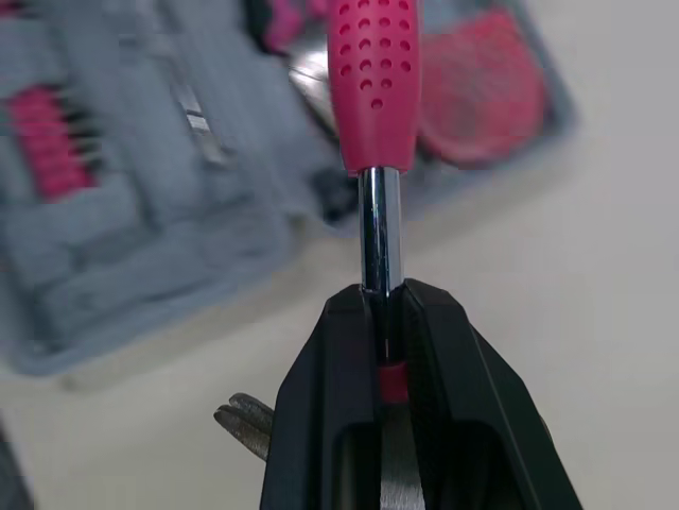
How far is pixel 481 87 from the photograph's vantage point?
169mm

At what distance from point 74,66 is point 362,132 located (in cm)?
14.9

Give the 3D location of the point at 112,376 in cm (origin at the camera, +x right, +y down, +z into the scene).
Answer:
(-9.6, 5.1, 17.3)

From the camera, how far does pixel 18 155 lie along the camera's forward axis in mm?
168

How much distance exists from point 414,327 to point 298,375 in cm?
2.4

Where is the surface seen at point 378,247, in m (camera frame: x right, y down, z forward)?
(0.009, -0.002, 0.095)

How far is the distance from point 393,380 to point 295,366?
29 mm

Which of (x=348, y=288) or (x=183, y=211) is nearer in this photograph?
(x=348, y=288)

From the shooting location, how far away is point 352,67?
97mm

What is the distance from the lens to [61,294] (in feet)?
0.55

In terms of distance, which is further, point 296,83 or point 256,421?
point 296,83

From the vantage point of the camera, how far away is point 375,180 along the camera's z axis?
96mm

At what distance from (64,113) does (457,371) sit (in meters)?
0.19

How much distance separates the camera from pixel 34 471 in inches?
6.66

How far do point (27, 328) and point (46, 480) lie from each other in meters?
0.06

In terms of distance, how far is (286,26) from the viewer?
175mm

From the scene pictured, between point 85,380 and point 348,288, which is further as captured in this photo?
point 85,380

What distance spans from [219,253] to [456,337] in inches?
4.70

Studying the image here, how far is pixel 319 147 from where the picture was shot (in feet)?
0.57

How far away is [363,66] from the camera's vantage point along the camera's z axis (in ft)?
0.32

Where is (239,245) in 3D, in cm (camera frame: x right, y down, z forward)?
(-4.0, -0.3, 16.5)
